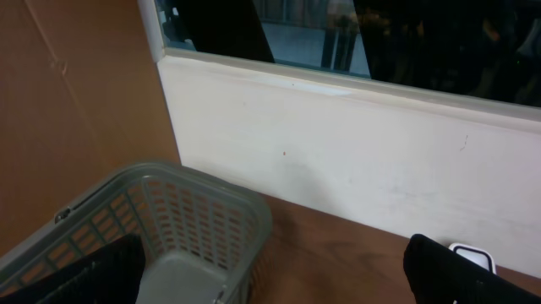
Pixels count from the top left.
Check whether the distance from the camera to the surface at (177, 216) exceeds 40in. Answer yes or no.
No

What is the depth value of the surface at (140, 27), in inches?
24.3in

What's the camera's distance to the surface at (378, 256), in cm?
67.2cm

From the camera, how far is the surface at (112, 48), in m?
0.567m

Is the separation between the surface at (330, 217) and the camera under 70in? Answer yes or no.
Yes

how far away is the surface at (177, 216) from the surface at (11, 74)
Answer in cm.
35.4cm

